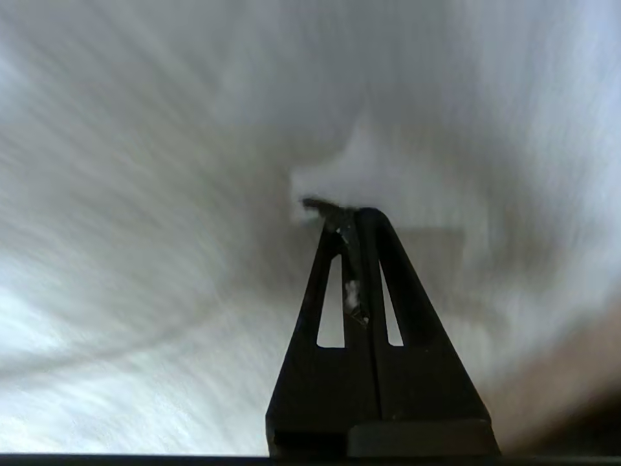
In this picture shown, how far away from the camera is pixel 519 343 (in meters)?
0.204

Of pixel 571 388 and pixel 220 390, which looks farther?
pixel 571 388

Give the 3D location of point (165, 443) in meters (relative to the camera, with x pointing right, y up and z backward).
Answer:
(-0.061, -0.088, -0.176)

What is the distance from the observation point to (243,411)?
0.169m

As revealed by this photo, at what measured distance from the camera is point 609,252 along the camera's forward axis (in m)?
0.174

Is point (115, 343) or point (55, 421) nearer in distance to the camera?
point (115, 343)

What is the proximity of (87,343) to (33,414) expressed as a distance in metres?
0.046

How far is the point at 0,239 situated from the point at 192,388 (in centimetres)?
8.1

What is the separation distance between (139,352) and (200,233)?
49mm

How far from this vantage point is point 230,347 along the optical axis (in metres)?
0.142

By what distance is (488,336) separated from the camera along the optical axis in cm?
19.2

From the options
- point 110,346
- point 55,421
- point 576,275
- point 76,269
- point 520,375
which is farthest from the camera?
point 520,375

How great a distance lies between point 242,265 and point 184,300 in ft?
0.067

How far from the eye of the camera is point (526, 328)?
197 millimetres

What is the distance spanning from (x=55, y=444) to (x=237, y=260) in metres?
0.112

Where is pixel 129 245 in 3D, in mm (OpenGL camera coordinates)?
(-47, -3, -110)

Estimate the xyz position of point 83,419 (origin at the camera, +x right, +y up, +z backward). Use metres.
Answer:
(-0.083, -0.069, -0.154)

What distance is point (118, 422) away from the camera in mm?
159

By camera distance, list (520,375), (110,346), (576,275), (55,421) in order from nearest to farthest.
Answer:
(110,346)
(55,421)
(576,275)
(520,375)

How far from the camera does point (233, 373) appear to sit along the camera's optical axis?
5.95 inches

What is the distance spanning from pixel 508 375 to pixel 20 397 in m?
0.220

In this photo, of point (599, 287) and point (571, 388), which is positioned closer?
point (599, 287)

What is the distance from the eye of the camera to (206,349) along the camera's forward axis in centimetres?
14.0
